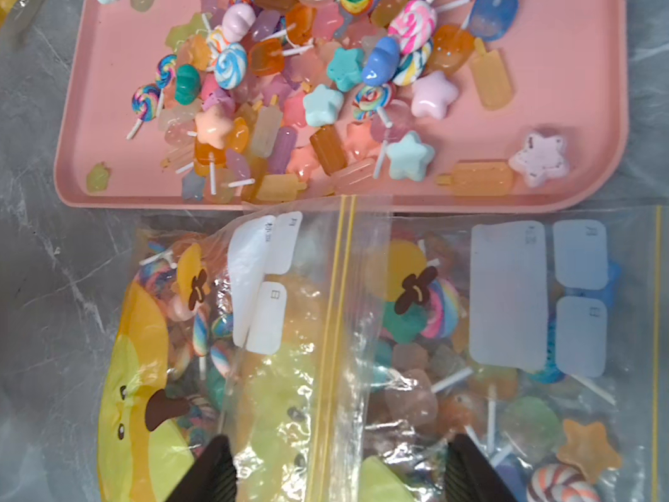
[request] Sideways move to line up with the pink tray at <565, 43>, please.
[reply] About 104 millimetres to the right.
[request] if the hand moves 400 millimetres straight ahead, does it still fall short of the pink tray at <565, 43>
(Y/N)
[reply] N.
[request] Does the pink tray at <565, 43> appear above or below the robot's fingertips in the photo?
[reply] In the photo, the pink tray at <565, 43> is above the robot's fingertips.
